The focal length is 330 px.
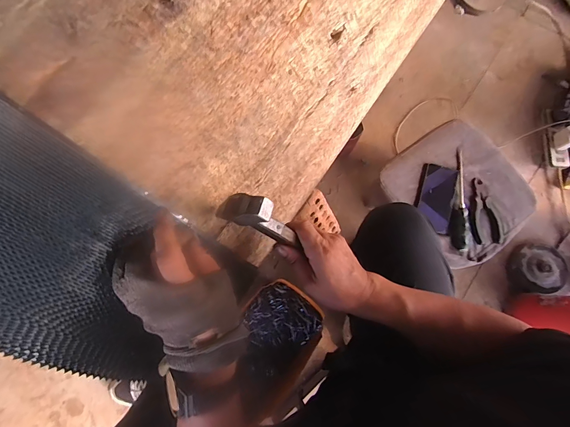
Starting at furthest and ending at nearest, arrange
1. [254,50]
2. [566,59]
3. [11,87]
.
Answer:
1. [566,59]
2. [254,50]
3. [11,87]

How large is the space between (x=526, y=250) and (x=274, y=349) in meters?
0.799

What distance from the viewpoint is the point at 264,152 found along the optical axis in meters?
0.409

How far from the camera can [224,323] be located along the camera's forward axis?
31.0cm

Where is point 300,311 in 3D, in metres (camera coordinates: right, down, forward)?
(0.025, 0.158, 0.521)

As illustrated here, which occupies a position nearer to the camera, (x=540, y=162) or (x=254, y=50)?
(x=254, y=50)

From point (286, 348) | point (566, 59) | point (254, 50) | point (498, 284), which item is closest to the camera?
point (254, 50)

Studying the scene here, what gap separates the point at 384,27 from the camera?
488 millimetres

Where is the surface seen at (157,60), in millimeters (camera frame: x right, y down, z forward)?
(-127, -152, 325)

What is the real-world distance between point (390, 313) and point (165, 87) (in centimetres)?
35.8

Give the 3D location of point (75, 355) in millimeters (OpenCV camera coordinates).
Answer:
(-209, 142, 325)

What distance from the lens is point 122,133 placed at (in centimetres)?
31.8

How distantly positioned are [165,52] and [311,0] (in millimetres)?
191

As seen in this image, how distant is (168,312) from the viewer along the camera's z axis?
11.31 inches

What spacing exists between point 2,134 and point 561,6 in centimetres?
152.4

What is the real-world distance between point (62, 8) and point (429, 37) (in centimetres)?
103.0

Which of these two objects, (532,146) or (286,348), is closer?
(286,348)

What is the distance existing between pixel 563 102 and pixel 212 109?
1.153 meters

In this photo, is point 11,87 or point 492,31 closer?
point 11,87

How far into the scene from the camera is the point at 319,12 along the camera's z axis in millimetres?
400

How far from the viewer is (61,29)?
0.300 metres

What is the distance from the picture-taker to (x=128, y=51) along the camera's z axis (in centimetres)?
31.5

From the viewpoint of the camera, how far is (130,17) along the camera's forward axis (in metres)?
0.315
